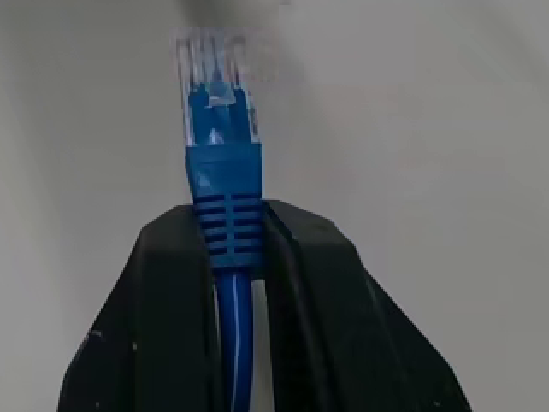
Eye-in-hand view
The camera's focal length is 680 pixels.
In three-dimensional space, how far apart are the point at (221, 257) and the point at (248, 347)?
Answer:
About 1.3 cm
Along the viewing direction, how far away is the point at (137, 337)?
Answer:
About 6.7 cm
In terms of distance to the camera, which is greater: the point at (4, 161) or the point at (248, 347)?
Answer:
The point at (4, 161)
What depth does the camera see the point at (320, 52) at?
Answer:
About 18.3 cm
